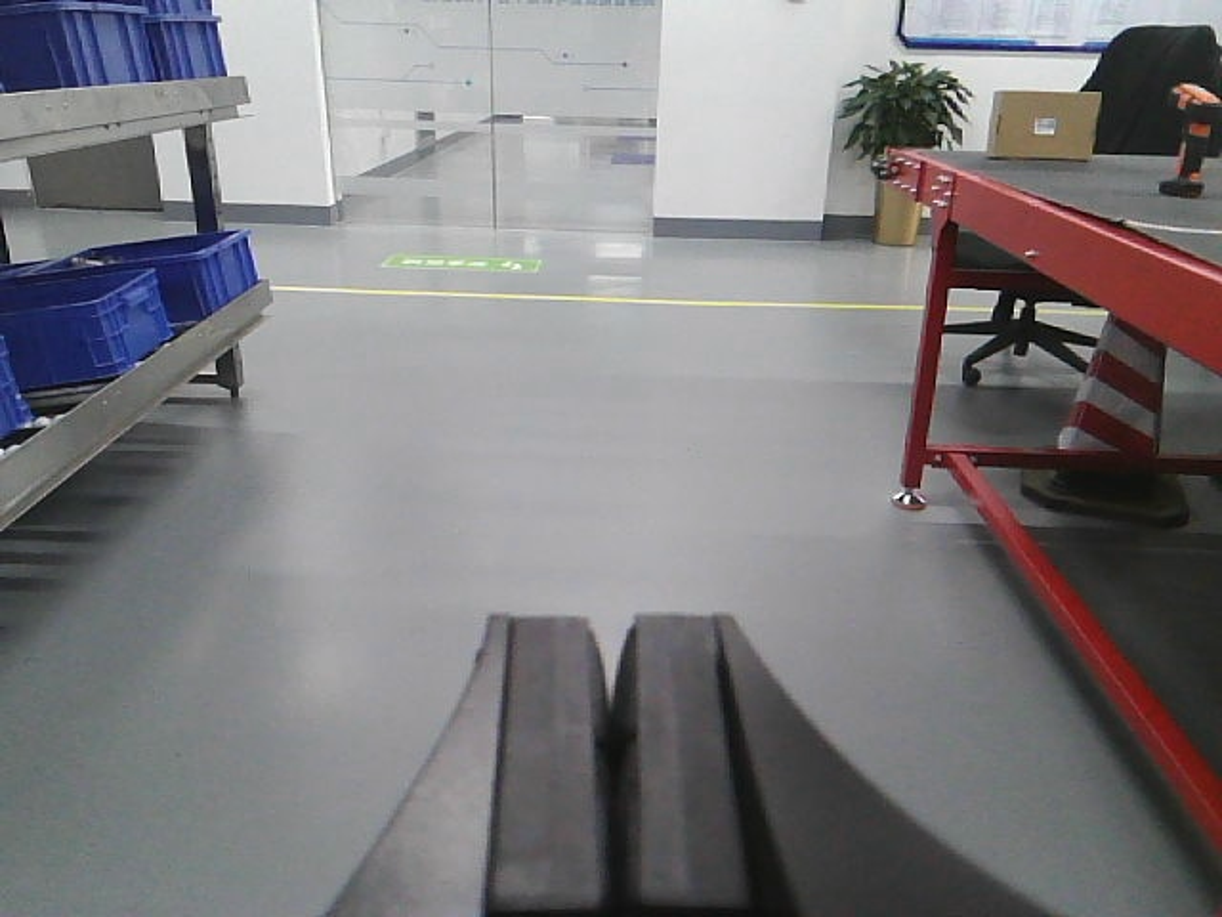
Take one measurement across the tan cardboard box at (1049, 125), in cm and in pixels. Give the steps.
Physical size ≈ 25.1 cm
Opposite edges: (992, 124), (1095, 126)
Size in the image = √((1095 − 992)² + (126 − 124)²) = 103 px
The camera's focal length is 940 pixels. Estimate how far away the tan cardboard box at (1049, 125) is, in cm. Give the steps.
Depth = focal length × physical size / size in the image = 940 × 25.1 / 103 = 229.1 cm
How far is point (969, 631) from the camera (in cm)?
177.6
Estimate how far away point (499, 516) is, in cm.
214.1
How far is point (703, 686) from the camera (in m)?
0.10
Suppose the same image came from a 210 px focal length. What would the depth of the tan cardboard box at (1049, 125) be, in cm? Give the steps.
Depth = focal length × physical size / size in the image = 210 × 25.1 / 103 = 51.2 cm
